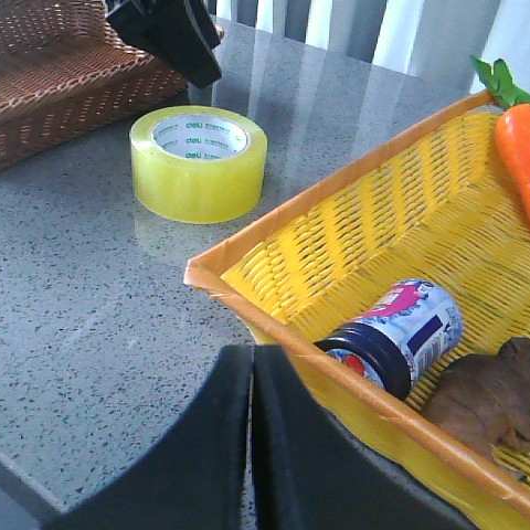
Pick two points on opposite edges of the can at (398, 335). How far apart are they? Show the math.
Physical size ~ 4.1 cm
Edge pixels: (371, 309), (430, 365)
Size in the image = sqrt((430 - 371)**2 + (365 - 309)**2) = 81 px
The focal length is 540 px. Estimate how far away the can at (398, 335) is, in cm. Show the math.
Depth = focal length * physical size / size in the image = 540 * 4.1 / 81 = 27.3 cm
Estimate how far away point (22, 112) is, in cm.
42.1
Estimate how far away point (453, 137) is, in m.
0.461
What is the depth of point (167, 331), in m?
0.339
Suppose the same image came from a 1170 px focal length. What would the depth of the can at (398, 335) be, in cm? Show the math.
Depth = focal length * physical size / size in the image = 1170 * 4.1 / 81 = 59.2 cm
